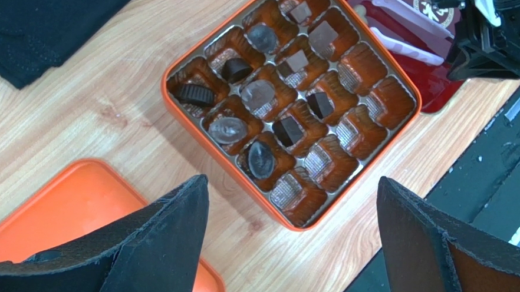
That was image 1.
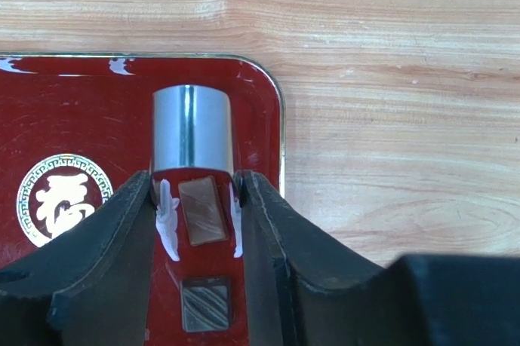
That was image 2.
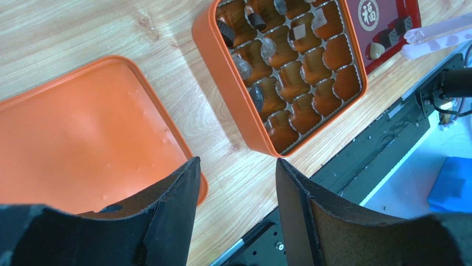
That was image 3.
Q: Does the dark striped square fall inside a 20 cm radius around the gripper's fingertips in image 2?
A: Yes.
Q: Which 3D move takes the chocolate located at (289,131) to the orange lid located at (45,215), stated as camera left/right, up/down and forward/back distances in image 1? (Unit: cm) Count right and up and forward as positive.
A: [-21, -7, -3]
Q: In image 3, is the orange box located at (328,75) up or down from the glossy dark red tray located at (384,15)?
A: down
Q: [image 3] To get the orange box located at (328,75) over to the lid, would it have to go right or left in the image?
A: left
